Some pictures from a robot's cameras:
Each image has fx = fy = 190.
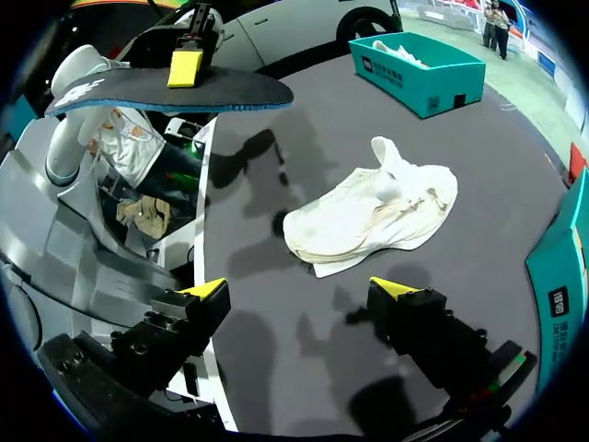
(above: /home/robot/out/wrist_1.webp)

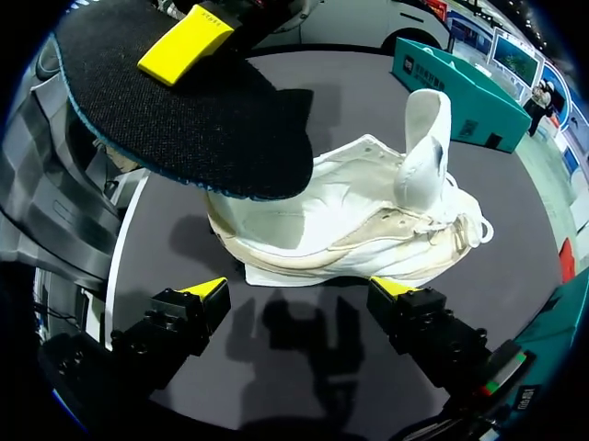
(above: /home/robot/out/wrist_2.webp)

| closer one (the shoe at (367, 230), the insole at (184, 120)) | The insole |
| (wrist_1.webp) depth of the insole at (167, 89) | 98 mm |
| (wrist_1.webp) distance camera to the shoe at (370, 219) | 209 mm |
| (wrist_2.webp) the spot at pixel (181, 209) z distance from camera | 256 mm |
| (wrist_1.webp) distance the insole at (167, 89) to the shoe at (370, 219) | 232 mm |
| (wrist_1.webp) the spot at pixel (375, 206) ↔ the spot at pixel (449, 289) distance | 187 mm |
